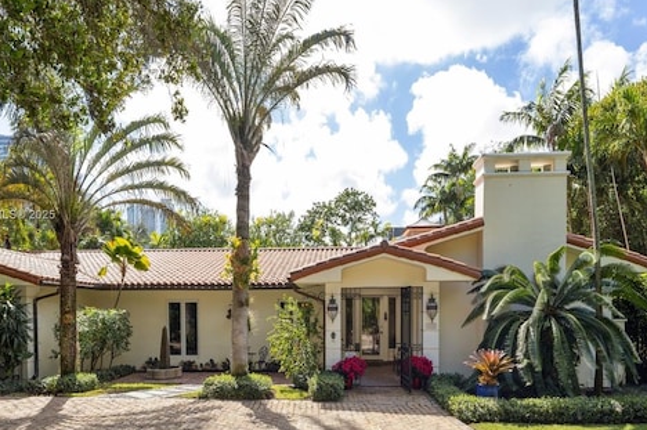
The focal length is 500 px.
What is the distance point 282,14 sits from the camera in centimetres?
1355

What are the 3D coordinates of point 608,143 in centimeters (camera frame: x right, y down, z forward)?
(1068, -268, 1869)

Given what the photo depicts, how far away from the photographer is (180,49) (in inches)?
356

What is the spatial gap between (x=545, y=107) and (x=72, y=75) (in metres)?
23.8

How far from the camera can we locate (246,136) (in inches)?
536

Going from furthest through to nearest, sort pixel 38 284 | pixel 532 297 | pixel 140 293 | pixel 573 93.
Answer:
pixel 573 93 > pixel 140 293 > pixel 38 284 > pixel 532 297

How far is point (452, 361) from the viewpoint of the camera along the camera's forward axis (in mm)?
14733

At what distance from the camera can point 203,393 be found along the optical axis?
12.9 metres

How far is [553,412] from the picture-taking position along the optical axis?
34.3 ft

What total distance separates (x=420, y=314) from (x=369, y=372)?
326 centimetres

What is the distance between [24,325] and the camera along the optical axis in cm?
1430

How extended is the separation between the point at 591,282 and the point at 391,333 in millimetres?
7756

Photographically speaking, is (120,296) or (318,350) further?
(120,296)

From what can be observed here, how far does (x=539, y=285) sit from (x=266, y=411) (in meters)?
7.51

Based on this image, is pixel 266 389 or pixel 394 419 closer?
pixel 394 419

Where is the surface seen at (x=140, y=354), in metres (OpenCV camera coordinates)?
(-6.68, 5.10, 18.11)

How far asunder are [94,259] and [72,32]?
16582mm

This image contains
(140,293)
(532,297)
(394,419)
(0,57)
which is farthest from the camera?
(140,293)

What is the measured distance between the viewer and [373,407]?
1174 cm

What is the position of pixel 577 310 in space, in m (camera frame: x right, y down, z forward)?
(6.24, 2.35, 12.28)

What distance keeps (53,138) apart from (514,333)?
13097 millimetres

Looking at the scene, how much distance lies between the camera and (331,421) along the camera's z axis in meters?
10.4

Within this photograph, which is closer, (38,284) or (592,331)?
(592,331)
